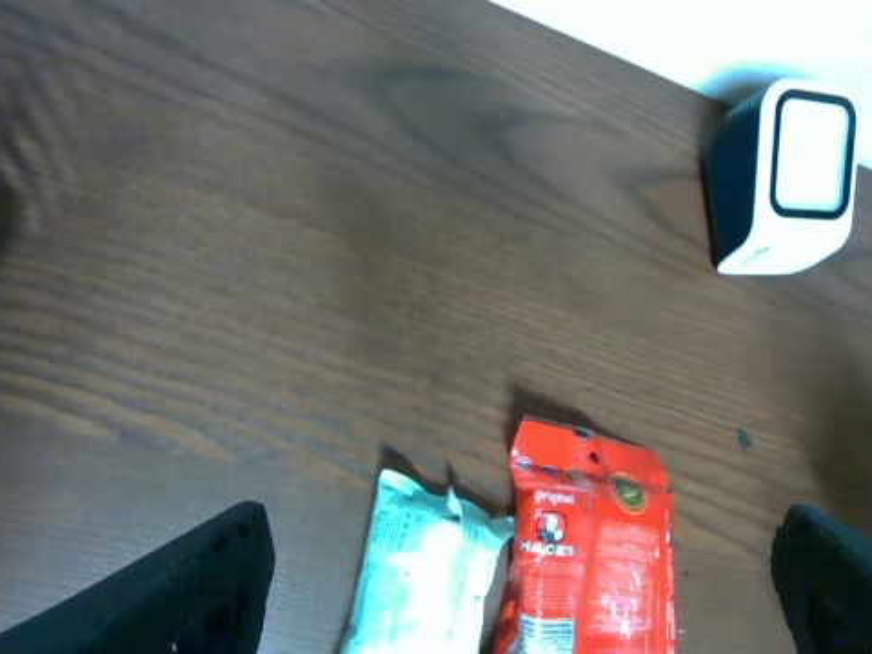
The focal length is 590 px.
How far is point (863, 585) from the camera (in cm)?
7.2
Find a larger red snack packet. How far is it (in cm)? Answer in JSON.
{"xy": [589, 602], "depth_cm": 33.3}
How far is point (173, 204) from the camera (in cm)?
33.6
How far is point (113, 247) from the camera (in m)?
0.321
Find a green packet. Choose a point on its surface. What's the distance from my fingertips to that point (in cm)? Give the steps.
Where the fingertips would meet: pixel (512, 536), depth ≈ 9.5 cm
Green packet: pixel (435, 544), depth ≈ 31.7 cm
Ahead = object depth - fingertip depth = 31.7 - 9.5 = 22.2 cm
Right of the fingertips ≈ -4.4 cm
Down from the fingertips ≈ 8.2 cm
Straight-line distance = sqrt(ahead^2 + right^2 + down^2) = sqrt(22.2^2 + (-4.4)^2 + 8.2^2) = 24.1 cm
